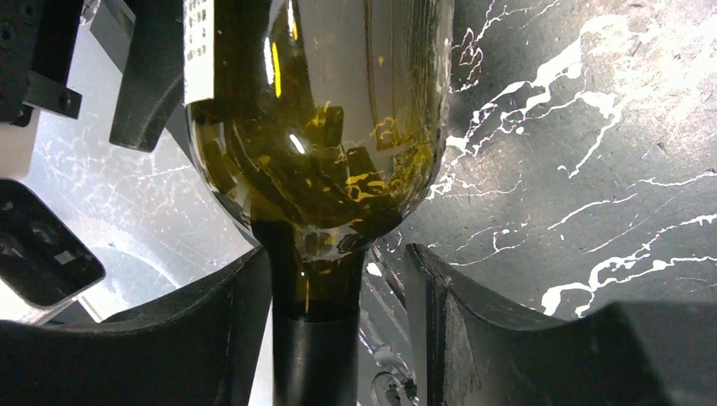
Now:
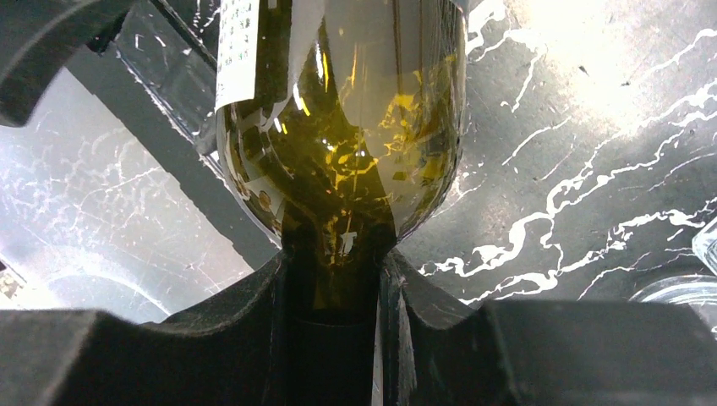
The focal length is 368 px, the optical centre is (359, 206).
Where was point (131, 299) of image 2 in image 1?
[155, 279]
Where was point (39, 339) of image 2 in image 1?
on the gripper
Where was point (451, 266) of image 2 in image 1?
hidden
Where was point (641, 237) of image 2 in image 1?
hidden
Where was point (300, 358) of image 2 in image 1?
moved
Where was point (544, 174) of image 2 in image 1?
[593, 247]
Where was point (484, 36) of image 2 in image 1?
[552, 93]
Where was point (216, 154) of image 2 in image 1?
hidden
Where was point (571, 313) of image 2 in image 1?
on the gripper
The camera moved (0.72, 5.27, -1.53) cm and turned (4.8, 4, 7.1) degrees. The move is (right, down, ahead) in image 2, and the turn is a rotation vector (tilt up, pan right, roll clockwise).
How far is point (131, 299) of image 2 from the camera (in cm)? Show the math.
In image 1: (155, 279)
Lens distortion: small
Without the rotation = (155, 279) rotated by (-4.8, -4, -7.1) degrees = (128, 344)
Shift in y = 344 - 299 = 45 px
Pixels from centre = 344 - 206 = 138 px
Depth = (focal length × move down - pixels from centre × move ahead) / shift = (368 × 5.27 - 138 × (-1.53)) / 45 = (1939.36 - (-211.14)) / 45 = 2150.5 / 45 = 47.8 cm
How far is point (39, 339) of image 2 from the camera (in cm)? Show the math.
In image 1: it moves with the camera, so can't triangulate
Depth by eye ≈ 3.1 cm
